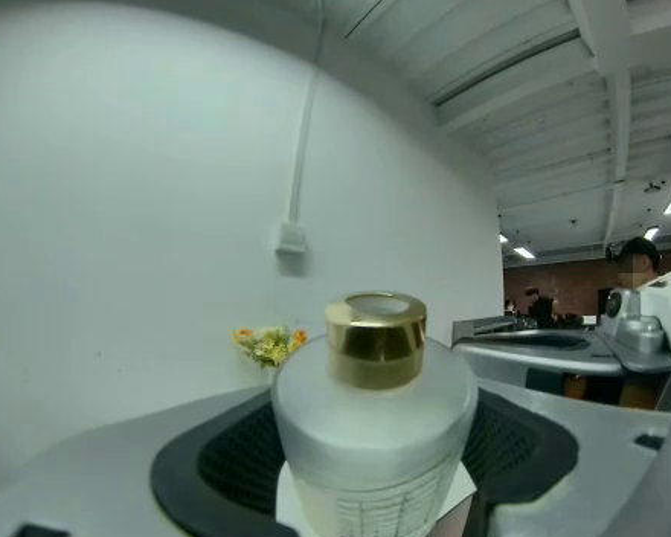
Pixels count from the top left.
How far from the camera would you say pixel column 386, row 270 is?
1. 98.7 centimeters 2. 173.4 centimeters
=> 1
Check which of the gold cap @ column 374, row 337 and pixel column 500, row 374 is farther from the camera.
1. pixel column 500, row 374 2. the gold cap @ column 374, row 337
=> 1
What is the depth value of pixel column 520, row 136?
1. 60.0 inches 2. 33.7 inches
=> 1
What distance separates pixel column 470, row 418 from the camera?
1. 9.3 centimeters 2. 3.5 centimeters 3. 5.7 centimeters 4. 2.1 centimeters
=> 3
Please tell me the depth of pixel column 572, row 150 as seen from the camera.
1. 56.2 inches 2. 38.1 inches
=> 1
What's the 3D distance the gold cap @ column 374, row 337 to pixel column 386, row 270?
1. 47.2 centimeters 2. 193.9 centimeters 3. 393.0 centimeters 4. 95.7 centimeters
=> 4
